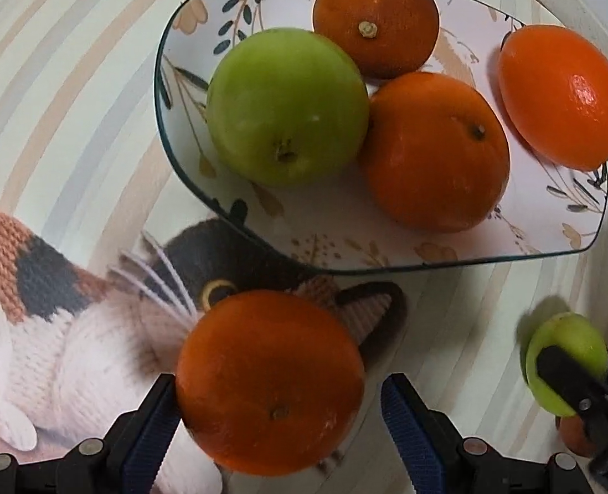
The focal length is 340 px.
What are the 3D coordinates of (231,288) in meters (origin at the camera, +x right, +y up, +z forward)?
(-0.029, -0.017, 0.135)

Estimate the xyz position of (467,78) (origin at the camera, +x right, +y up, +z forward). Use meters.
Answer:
(0.096, 0.100, 0.165)

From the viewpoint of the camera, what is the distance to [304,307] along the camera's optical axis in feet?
0.349

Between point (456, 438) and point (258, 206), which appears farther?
point (258, 206)

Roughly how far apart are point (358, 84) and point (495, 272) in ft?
0.419

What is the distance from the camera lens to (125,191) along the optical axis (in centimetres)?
12.8

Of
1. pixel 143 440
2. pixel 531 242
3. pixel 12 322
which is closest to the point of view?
pixel 143 440

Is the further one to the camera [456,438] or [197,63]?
[197,63]

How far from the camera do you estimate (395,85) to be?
106 mm

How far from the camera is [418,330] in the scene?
152mm

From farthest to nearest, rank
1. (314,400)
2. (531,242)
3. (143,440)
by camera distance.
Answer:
(531,242) → (314,400) → (143,440)

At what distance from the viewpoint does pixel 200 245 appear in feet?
0.438

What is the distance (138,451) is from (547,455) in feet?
0.916

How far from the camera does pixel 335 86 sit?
9.1cm

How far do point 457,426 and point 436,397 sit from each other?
0.091ft

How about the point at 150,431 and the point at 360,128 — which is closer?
the point at 150,431

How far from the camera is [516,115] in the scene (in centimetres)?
14.8

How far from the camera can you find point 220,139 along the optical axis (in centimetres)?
9.3

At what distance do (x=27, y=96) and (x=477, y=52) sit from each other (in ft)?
0.838

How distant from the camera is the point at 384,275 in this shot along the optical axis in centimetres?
15.0

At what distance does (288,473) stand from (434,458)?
52mm

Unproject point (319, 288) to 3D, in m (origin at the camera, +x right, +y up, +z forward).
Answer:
(0.007, -0.017, 0.143)

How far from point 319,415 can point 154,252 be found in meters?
0.090
